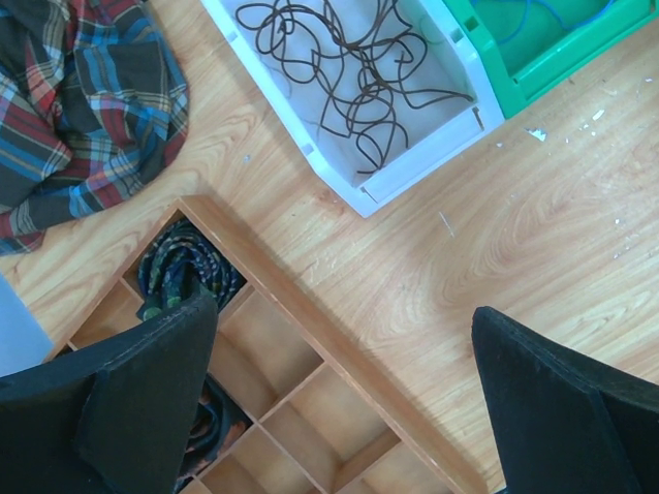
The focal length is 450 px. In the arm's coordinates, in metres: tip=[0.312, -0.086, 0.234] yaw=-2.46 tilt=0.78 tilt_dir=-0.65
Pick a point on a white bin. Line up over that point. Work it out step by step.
White bin: at (460, 119)
Going straight down, the gripper lands at: (406, 245)
Gap right in the picture ≈ 0.037 m
Gap up in the picture ≈ 0.091 m
Picture right, in the arm's axes = (cos(yaw), sin(yaw)) = (cos(-2.46), sin(-2.46)) = (-0.777, -0.630)
Picture up, in the arm's axes = (-sin(yaw), cos(yaw)) = (0.630, -0.777)
Move = gap right × picture right + gap up × picture up = 0.037 × (-0.777, -0.630) + 0.091 × (0.630, -0.777) = (0.029, -0.094) m
Goal = tip + move = (0.312, -0.086) + (0.029, -0.094) = (0.341, -0.180) m
Length of the move = √(0.029² + (-0.094)²) = 0.098 m
Lined up before moving (within 0.02 m)? 0.098 ≥ 0.02, so no
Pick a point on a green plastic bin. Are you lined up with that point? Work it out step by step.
Green plastic bin: at (551, 64)
Going straight down, the gripper lands at: (406, 245)
Gap right in the picture ≈ 0.092 m
Gap up in the picture ≈ 0.126 m
Picture right, in the arm's axes = (cos(yaw), sin(yaw)) = (cos(-2.46), sin(-2.46)) = (-0.777, -0.630)
Picture up, in the arm's axes = (-sin(yaw), cos(yaw)) = (0.630, -0.777)
Move = gap right × picture right + gap up × picture up = 0.092 × (-0.777, -0.630) + 0.126 × (0.630, -0.777) = (0.008, -0.156) m
Goal = tip + move = (0.312, -0.086) + (0.008, -0.156) = (0.320, -0.242) m
Length of the move = √(0.008² + (-0.156)²) = 0.156 m
Lined up (within 0.02 m)? 0.156 ≥ 0.02, so no
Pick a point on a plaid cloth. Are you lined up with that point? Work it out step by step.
Plaid cloth: at (42, 87)
Going straight down, the gripper lands at: (406, 245)
Gap right in the picture ≈ -0.299 m
Gap up in the picture ≈ 0.124 m
Picture right, in the arm's axes = (cos(yaw), sin(yaw)) = (cos(-2.46), sin(-2.46)) = (-0.777, -0.630)
Picture up, in the arm's axes = (-sin(yaw), cos(yaw)) = (0.630, -0.777)
Move = gap right × picture right + gap up × picture up = -0.299 × (-0.777, -0.630) + 0.124 × (0.630, -0.777) = (0.310, 0.092) m
Goal = tip + move = (0.312, -0.086) + (0.310, 0.092) = (0.622, 0.006) m
Length of the move = √(0.310² + 0.092²) = 0.323 m
Lined up (within 0.02 m)? 0.323 ≥ 0.02, so no
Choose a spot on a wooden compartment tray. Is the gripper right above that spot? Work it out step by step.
Wooden compartment tray: at (341, 439)
Going straight down, the gripper lands at: (406, 245)
Gap right in the picture ≈ -0.051 m
Gap up in the picture ≈ -0.176 m
Picture right, in the arm's axes = (cos(yaw), sin(yaw)) = (cos(-2.46), sin(-2.46)) = (-0.777, -0.630)
Picture up, in the arm's axes = (-sin(yaw), cos(yaw)) = (0.630, -0.777)
Move = gap right × picture right + gap up × picture up = -0.051 × (-0.777, -0.630) + (-0.176) × (0.630, -0.777) = (-0.071, 0.169) m
Goal = tip + move = (0.312, -0.086) + (-0.071, 0.169) = (0.241, 0.083) m
Length of the move = √((-0.071)² + 0.169²) = 0.183 m
Lined up (within 0.02 m)? 0.183 ≥ 0.02, so no
